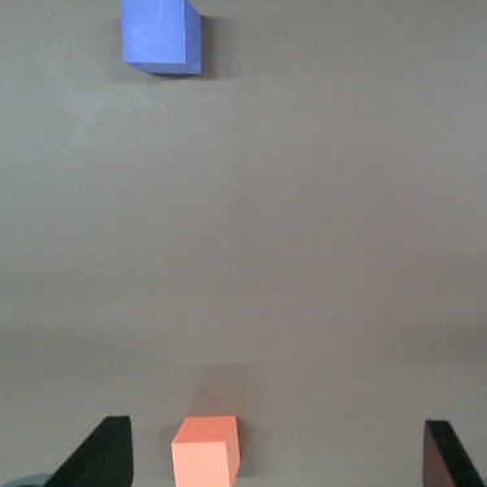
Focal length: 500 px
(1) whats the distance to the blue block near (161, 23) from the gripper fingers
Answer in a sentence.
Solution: The blue block near (161, 23) lies roughly 414 mm from the fingertips.
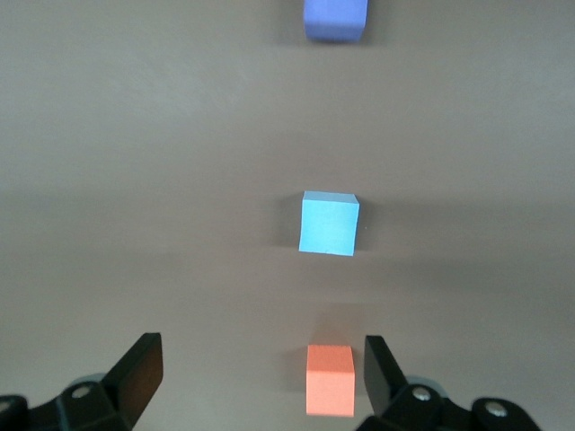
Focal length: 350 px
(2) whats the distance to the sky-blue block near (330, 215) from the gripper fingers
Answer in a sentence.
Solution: The sky-blue block near (330, 215) lies roughly 232 mm from the fingertips.
